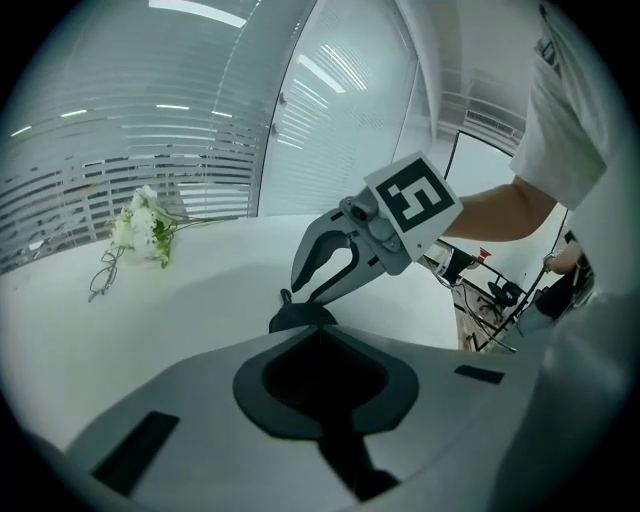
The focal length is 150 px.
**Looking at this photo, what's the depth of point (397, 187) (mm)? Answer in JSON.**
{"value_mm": 121}

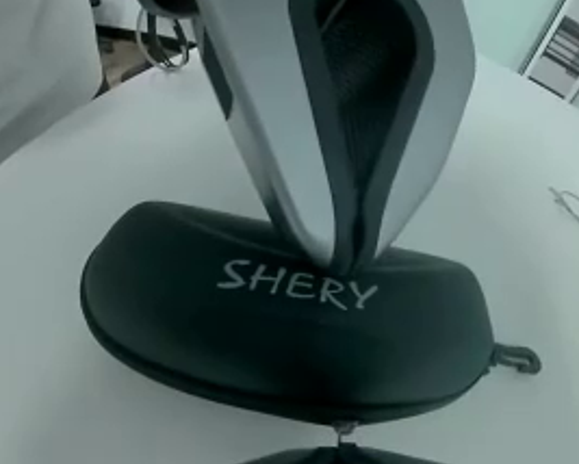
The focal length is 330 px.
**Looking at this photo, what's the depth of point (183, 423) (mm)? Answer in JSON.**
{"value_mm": 116}

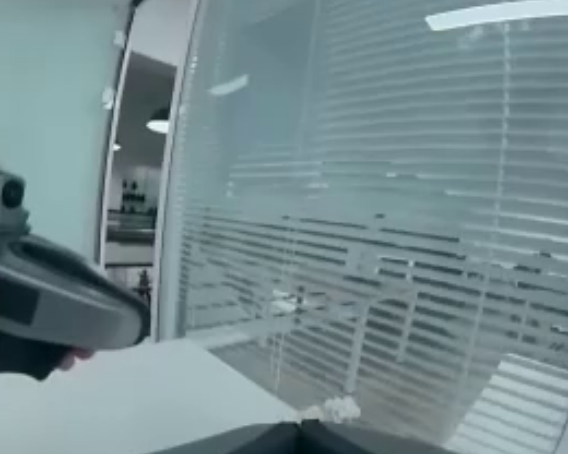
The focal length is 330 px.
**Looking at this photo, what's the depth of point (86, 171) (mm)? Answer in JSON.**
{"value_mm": 1669}

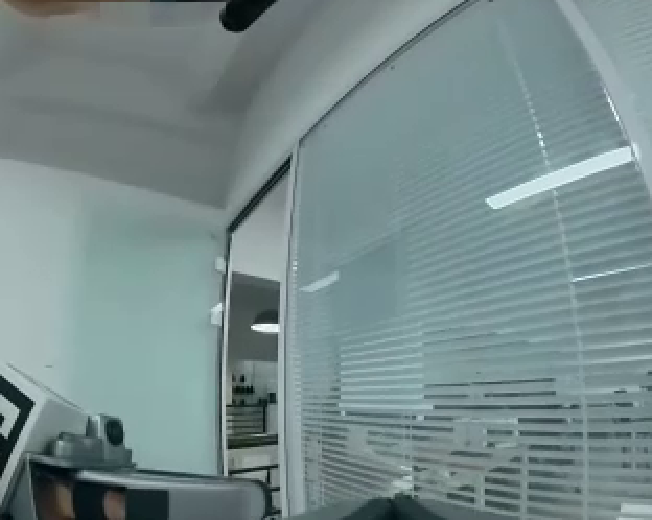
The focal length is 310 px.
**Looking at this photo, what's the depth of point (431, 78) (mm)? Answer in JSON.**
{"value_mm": 844}

